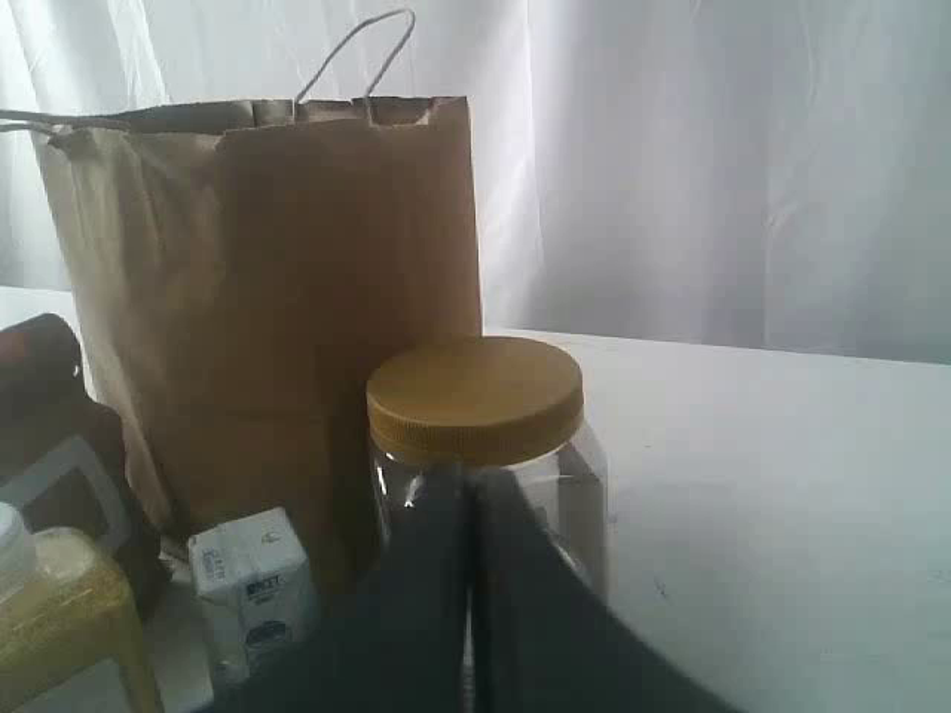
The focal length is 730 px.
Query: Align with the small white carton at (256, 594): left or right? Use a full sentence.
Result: In this image, the small white carton at (256, 594) sits on the gripper's left.
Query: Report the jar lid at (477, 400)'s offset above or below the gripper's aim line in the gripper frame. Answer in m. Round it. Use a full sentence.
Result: The gripper's vertical error to the jar lid at (477, 400), expressed in its own frame, is 0.06 meters down.
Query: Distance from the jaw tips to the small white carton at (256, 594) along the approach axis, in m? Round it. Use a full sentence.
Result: Along the tool axis, the small white carton at (256, 594) sits beyond the tool tip by 0.14 meters.
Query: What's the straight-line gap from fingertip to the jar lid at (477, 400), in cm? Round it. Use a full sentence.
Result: The jar lid at (477, 400) lies roughly 18 centimeters from the fingertips.
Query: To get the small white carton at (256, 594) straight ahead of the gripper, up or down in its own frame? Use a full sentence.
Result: In the tool frame, pointing straight at the small white carton at (256, 594) requires the gripper to move down.
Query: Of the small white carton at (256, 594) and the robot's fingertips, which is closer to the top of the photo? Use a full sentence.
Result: The robot's fingertips are closer to the top edge than the small white carton at (256, 594).
